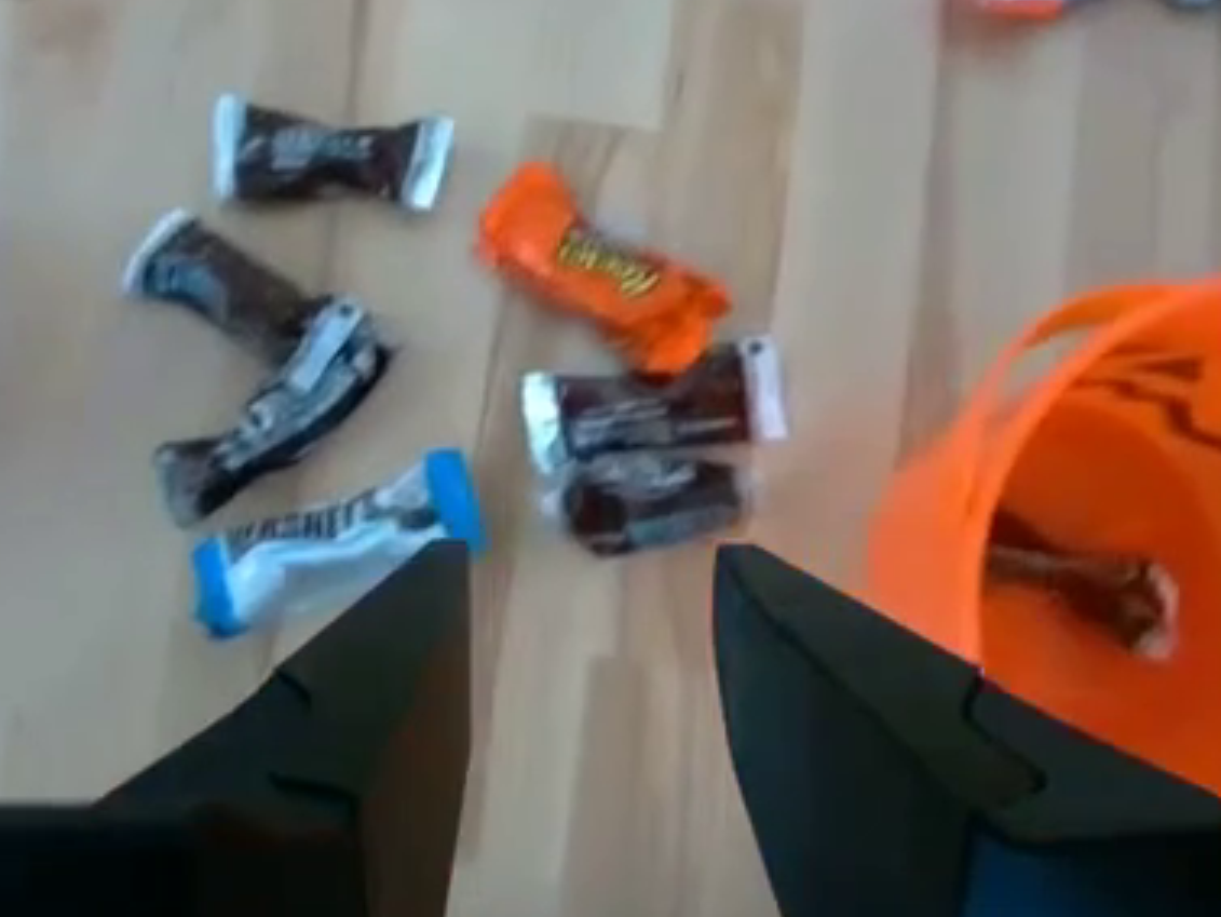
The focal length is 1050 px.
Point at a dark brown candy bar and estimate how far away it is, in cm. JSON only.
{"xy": [286, 157], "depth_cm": 32.3}
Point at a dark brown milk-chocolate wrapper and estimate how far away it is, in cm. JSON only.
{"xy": [720, 406], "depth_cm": 32.4}
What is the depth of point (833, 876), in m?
0.08
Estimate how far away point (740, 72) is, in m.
0.34
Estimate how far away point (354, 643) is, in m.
0.08
